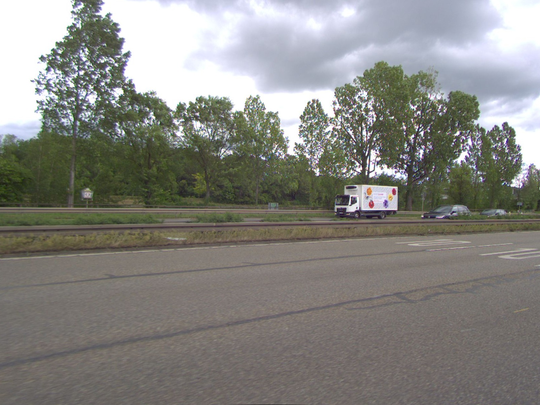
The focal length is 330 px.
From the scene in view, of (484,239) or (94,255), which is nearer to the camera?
(94,255)

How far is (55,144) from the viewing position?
29733mm

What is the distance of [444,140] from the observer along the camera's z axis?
51347mm

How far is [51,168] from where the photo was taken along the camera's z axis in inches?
1402

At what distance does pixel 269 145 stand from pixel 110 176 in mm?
17525

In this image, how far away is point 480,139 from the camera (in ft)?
229

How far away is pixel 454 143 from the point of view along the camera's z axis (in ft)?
175

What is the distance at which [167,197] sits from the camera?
34656 mm

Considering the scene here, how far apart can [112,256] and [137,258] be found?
683mm

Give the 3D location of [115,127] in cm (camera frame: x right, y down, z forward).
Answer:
(-1637, -764, 3533)

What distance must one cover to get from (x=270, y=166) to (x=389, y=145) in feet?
64.4

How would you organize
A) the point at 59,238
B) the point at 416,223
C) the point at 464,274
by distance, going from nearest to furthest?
the point at 464,274
the point at 59,238
the point at 416,223

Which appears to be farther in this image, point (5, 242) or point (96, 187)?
point (96, 187)

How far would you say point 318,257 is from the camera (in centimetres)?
877

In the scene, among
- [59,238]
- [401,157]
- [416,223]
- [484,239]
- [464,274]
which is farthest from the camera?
[401,157]

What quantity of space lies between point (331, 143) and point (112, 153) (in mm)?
26758

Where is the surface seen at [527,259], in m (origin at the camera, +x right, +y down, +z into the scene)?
(7.16, 1.52, 9.19)

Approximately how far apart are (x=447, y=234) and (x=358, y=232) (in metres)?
5.17

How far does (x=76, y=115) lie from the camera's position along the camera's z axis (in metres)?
29.4

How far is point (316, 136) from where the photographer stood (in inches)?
1738

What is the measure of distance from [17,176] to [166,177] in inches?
506

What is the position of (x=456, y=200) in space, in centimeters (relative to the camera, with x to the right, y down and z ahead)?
(3912, -37, 6951)

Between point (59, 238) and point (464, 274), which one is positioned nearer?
point (464, 274)
